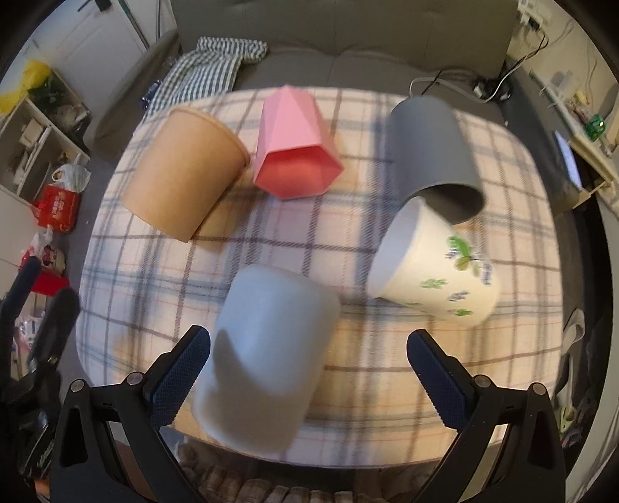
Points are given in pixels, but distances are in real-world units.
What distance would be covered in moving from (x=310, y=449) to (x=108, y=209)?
323 millimetres

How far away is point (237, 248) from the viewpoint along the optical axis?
0.616ft

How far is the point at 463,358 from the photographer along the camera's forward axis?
0.158 metres

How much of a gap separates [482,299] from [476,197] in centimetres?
8.6

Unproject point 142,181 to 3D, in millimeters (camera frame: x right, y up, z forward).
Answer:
(-114, 54, 130)

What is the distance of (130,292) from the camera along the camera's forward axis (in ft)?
0.594

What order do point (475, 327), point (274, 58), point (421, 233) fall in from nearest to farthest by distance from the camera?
point (421, 233) < point (475, 327) < point (274, 58)

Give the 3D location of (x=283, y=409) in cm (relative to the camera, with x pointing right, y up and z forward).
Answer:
(-1.2, -7.6, 10.3)

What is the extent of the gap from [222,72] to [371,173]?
1.953 ft

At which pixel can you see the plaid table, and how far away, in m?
[387, 372], 0.160 m

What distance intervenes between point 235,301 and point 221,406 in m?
0.057

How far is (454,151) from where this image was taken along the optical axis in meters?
0.134

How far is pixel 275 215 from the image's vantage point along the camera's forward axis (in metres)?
0.194

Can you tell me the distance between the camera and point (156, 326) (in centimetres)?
17.3

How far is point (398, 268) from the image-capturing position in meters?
0.126

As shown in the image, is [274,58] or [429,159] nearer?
[429,159]

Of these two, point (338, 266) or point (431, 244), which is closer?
point (431, 244)

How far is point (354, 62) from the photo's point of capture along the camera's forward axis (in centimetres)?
53.9
